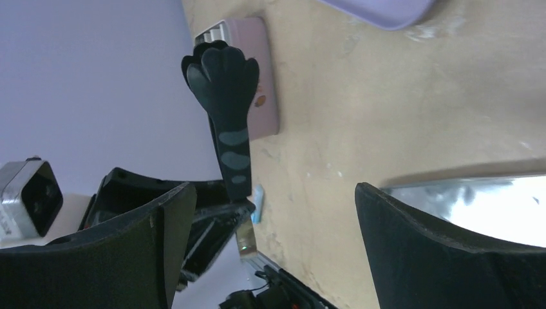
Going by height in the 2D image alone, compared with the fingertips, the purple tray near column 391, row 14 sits higher.
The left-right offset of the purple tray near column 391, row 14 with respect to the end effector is 9.5 cm right.
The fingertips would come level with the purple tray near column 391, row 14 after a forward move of 15.4 cm.
